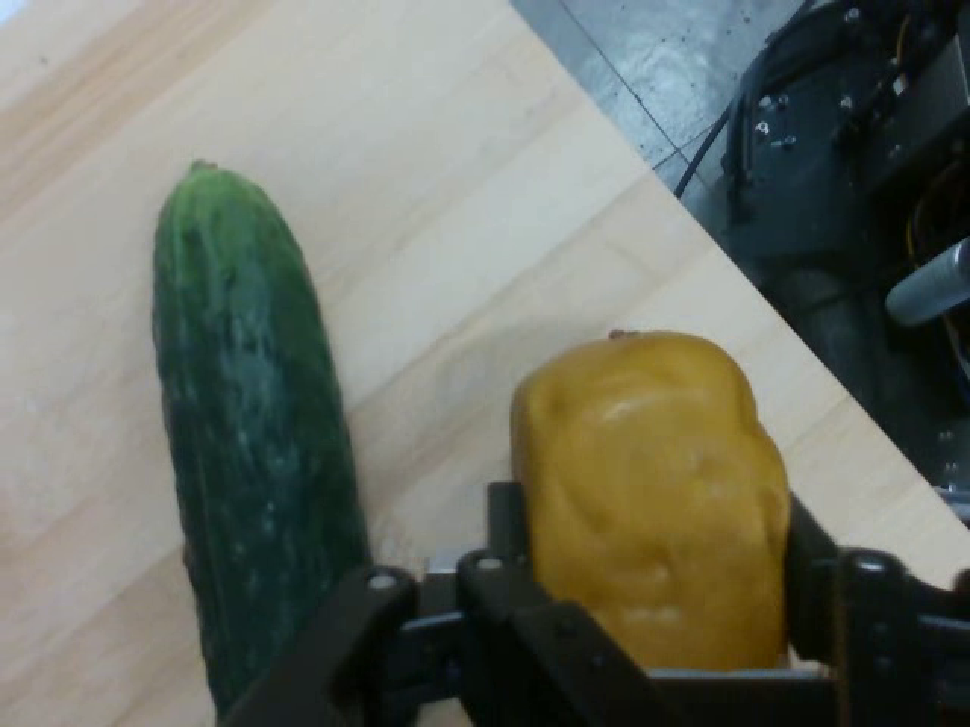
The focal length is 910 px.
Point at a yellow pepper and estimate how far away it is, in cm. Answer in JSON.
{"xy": [652, 502], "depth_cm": 16.3}
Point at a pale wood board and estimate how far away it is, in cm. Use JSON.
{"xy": [456, 182], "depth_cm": 22.9}
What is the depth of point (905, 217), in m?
0.62
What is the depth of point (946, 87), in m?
0.52
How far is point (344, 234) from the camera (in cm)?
23.0
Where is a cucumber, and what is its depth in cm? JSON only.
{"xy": [250, 439], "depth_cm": 18.6}
